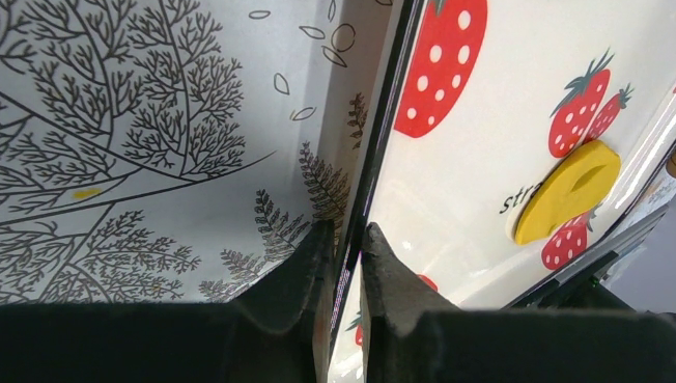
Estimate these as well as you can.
Q: From point (516, 60), how far is point (485, 109), in centimeters? Tell me briefly.
A: Roughly 2.0 centimeters.
Q: closest to cam between point (485, 109) and point (90, 239)? Tell me briefly.
A: Should be point (90, 239).
Q: Point (560, 204) is less than 50 centimeters from camera, true? Return a boolean.
A: True
Q: Tell me how far into the scene point (516, 60) sits, measured from the camera. (Unit: centimeters) Tell me briefly.
A: 15.6 centimeters, roughly.
Q: How far away from the viewer does point (485, 69) sit, in centimeters? Tell me briefly.
A: It's about 14.9 centimeters away.
Q: I want to know how far point (611, 138) is from the camera. (Unit: centimeters) Tell me briefly.
A: Looks like 27.6 centimeters.
Q: Work out how far point (435, 224) is from the camera's viewpoint. (Unit: centimeters) Tell me briefly.
A: Estimated at 19.6 centimeters.
